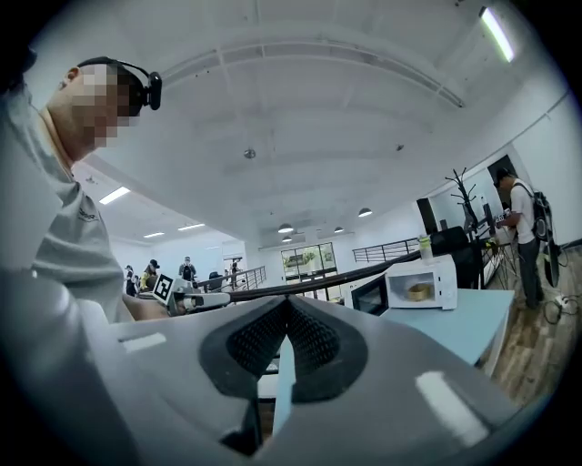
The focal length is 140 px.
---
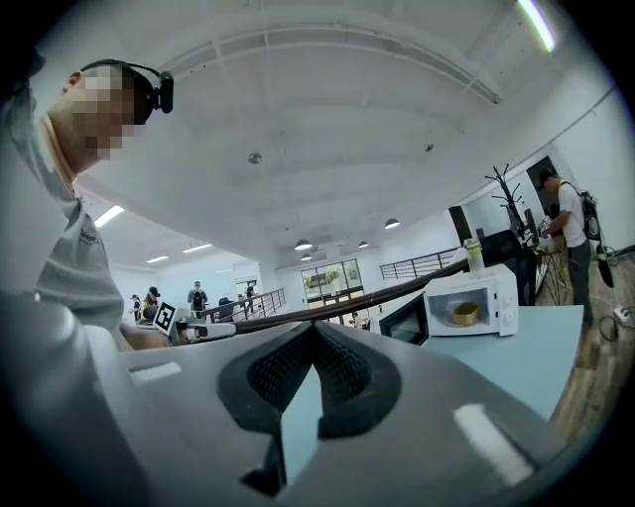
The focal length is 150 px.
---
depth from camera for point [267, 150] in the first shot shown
2.96 m
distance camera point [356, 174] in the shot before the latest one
4.44 m
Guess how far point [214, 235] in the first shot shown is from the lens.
6.21 m
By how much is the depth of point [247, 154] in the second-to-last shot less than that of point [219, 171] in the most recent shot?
0.59 m
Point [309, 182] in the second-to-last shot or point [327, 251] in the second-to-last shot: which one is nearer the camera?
point [309, 182] in the second-to-last shot
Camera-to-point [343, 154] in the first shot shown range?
3.41 m
